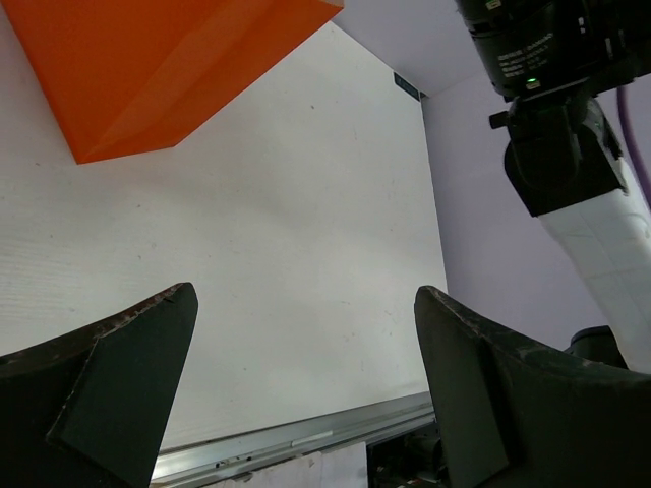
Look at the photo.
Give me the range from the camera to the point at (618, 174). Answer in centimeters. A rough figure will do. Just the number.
26
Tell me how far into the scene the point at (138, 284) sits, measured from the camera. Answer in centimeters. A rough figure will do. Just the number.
40
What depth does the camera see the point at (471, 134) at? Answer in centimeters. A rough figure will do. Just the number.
94
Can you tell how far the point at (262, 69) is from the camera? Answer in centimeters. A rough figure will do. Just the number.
34
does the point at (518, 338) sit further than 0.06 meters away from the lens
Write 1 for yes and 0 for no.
1
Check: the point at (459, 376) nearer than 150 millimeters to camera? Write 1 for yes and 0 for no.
1
